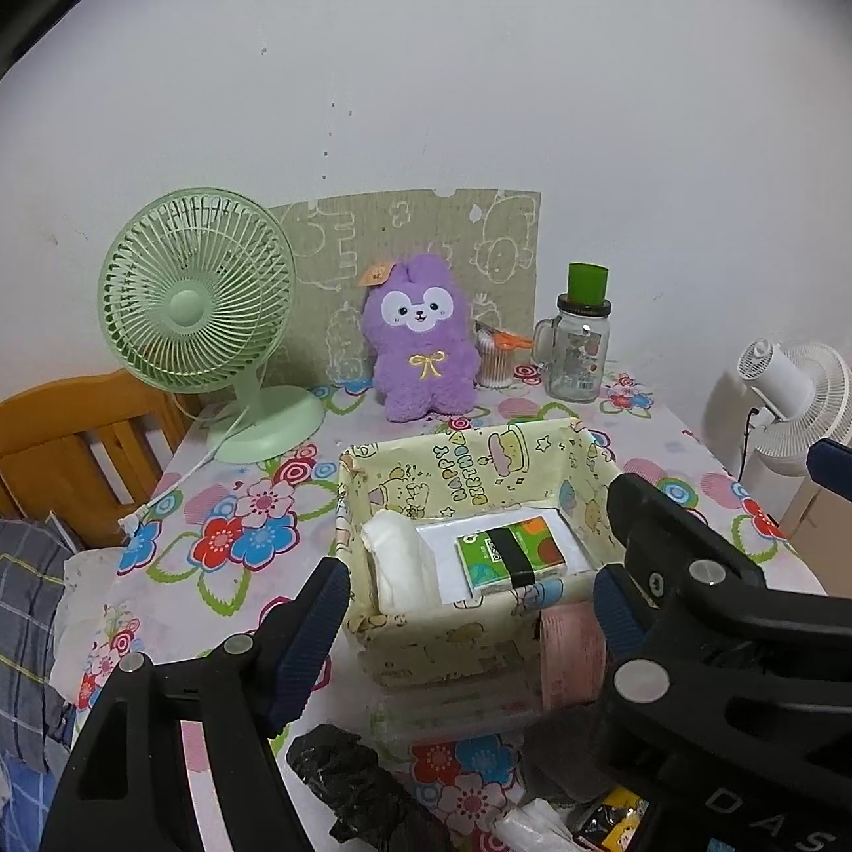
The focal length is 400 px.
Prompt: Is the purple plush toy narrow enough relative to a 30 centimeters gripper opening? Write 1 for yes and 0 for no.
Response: 1

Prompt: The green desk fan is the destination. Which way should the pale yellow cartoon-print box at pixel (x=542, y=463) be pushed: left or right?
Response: left

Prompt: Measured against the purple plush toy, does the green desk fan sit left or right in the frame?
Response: left

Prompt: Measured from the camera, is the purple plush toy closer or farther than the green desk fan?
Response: farther

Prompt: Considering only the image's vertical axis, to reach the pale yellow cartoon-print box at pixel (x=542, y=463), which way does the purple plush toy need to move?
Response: down

